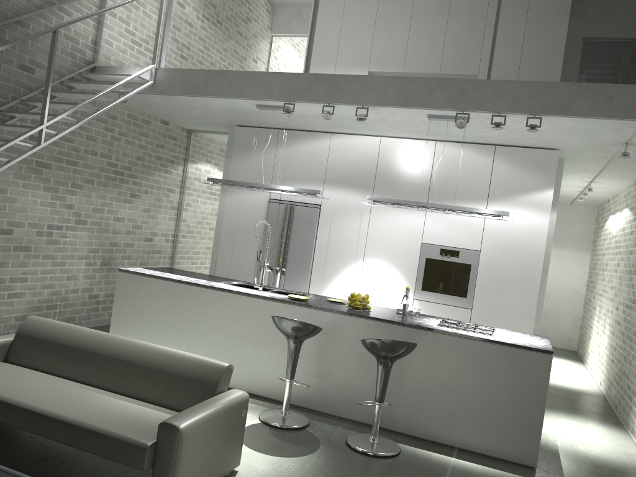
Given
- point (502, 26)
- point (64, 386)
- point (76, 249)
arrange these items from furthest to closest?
point (502, 26) > point (76, 249) > point (64, 386)

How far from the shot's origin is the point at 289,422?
4651 millimetres

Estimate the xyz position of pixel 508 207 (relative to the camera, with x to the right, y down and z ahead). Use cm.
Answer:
(223, -36, 644)

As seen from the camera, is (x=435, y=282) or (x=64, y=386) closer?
(x=64, y=386)

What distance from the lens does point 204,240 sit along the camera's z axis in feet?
28.1

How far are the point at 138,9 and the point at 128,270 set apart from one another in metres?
3.66

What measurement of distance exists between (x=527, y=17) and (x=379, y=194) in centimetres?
403

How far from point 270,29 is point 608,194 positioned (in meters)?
6.90

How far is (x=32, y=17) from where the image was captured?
19.1 ft

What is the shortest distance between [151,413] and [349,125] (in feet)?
14.0

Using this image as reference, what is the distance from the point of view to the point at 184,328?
568 centimetres

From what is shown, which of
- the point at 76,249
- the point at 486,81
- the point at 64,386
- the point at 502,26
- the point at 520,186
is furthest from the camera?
the point at 502,26

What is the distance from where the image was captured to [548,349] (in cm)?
451

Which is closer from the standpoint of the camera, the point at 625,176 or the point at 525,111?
the point at 525,111

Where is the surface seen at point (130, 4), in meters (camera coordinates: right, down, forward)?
(-2.44, -3.04, 7.15)

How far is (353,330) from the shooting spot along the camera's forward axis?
199 inches

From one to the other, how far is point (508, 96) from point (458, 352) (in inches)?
93.2

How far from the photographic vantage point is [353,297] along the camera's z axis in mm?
5372

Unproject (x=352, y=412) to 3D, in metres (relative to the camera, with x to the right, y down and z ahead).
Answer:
(0.31, 1.59, 5.03)

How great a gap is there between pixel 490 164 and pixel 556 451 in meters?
3.21

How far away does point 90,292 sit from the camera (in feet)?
23.6

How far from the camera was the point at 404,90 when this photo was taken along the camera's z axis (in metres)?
5.39

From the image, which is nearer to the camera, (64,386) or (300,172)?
(64,386)
